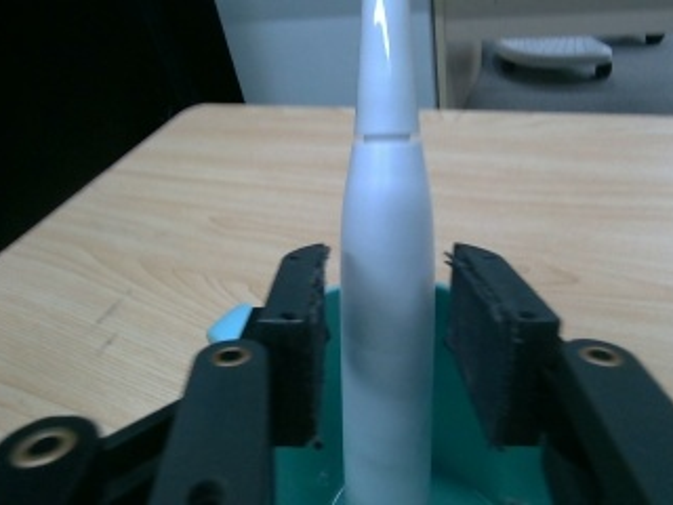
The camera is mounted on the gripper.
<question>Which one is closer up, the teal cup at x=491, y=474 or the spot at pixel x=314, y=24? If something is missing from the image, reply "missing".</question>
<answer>teal cup at x=491, y=474</answer>
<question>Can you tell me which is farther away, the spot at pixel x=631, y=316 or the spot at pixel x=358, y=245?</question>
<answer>spot at pixel x=631, y=316</answer>
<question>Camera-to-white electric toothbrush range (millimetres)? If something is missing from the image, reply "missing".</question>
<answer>93</answer>
